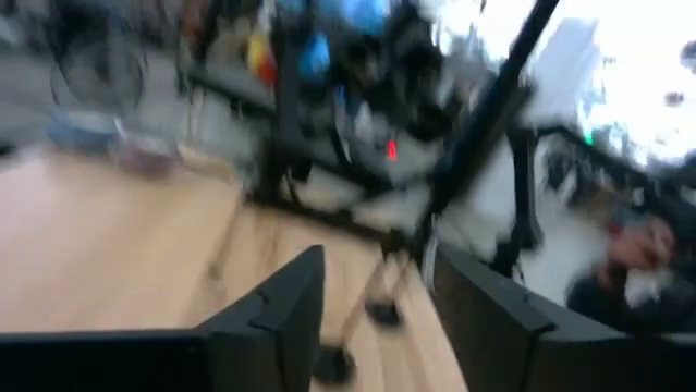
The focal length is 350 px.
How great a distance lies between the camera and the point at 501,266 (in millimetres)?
840

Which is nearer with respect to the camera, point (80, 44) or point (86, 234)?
point (86, 234)

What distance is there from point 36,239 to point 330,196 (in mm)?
600

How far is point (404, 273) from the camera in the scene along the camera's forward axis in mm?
670

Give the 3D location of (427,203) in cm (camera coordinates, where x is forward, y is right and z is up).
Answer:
(80.3, 18.1, -1.6)

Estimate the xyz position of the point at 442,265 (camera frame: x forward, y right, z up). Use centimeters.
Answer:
(9.8, 2.6, -1.9)

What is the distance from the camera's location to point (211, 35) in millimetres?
961

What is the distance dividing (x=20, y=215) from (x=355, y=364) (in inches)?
14.03

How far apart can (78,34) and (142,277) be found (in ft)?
10.88

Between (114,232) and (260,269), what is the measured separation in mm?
270

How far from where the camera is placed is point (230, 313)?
0.213 feet

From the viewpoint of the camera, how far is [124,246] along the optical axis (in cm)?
25.7

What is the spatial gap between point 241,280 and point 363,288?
201 mm

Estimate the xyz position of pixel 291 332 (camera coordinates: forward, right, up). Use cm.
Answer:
(6.7, -1.1, -2.6)

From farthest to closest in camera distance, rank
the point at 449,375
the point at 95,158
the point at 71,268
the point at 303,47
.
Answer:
the point at 303,47, the point at 449,375, the point at 95,158, the point at 71,268

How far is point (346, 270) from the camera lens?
1.974 feet

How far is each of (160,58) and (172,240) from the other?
344.5 cm

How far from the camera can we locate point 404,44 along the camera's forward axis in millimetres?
449

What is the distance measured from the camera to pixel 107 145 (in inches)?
13.80

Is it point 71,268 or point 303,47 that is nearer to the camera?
point 71,268

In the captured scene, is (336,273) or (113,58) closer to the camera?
(336,273)

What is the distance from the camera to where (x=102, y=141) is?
1.143 ft

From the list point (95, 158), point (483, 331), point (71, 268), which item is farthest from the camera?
point (95, 158)
